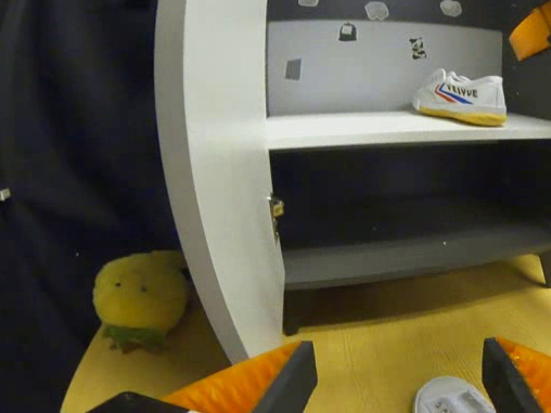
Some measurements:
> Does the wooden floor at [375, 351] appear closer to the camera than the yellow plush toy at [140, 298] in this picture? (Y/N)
Y
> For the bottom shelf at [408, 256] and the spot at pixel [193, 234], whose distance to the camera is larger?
My answer is the bottom shelf at [408, 256].
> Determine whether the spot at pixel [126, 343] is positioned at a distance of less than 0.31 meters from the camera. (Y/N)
N
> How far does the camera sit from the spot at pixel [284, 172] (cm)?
That's 65.4 centimeters.
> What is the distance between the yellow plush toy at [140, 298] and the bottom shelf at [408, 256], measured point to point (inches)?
About 16.6 inches, straight-line.
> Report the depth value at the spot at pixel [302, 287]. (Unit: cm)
Somewhere near 43.4 centimeters.
